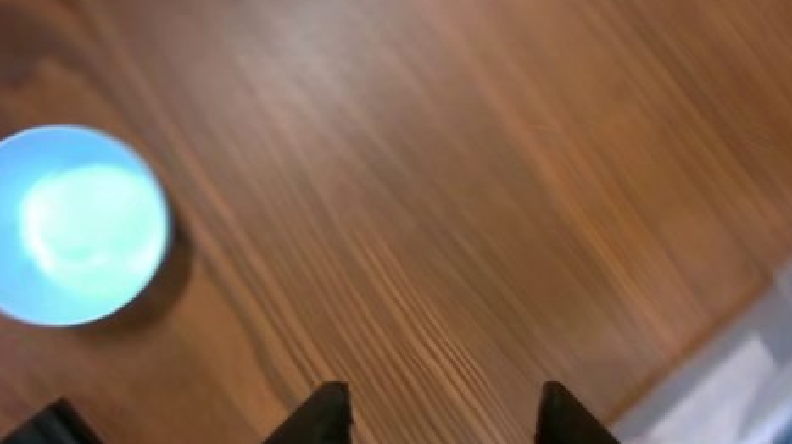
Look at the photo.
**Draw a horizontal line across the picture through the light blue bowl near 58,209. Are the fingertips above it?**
No.

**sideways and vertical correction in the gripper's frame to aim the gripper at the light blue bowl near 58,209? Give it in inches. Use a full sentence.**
The alignment correction needed for the light blue bowl near 58,209 in the gripper frame is 10.3 inches to the left and 3.4 inches down.

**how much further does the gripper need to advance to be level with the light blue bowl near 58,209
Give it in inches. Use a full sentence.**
Along where the gripper points, the separation between its tips and the light blue bowl near 58,209 is 10.1 inches.

